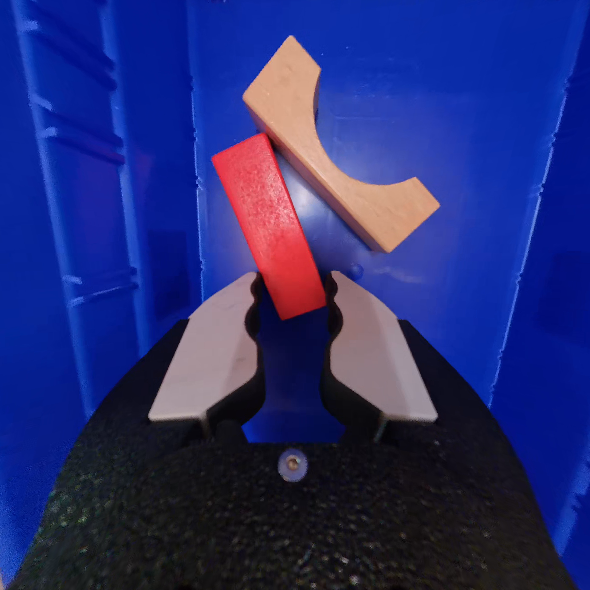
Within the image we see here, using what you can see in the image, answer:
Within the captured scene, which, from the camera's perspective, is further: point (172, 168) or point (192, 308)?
point (192, 308)

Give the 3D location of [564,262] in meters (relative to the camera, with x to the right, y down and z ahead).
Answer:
(0.128, -0.015, 0.117)

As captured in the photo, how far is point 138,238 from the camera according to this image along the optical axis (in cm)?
9.9

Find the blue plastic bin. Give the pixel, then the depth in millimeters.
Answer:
(415,96), 123 millimeters

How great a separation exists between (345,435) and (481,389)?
0.479 feet

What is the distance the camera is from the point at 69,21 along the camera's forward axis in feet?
0.231

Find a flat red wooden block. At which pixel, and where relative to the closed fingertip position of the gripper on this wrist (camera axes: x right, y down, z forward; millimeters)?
(265,223), offset (-14, -25, -21)

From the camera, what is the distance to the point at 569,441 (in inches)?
4.43

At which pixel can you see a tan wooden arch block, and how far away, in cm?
(311, 155), 10.3 cm

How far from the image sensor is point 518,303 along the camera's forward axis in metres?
0.140

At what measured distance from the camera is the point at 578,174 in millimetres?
113

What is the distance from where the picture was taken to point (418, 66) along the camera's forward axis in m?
0.120

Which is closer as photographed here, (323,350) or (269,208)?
(269,208)

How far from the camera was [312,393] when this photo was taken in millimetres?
163

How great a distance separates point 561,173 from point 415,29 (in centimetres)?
9.8

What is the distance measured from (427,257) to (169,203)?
5.44 inches

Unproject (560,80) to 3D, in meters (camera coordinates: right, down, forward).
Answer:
(0.126, -0.102, 0.118)

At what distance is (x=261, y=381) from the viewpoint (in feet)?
0.241

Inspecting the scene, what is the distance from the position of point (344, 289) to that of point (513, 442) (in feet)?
0.449

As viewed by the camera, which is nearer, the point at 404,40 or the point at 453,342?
the point at 404,40
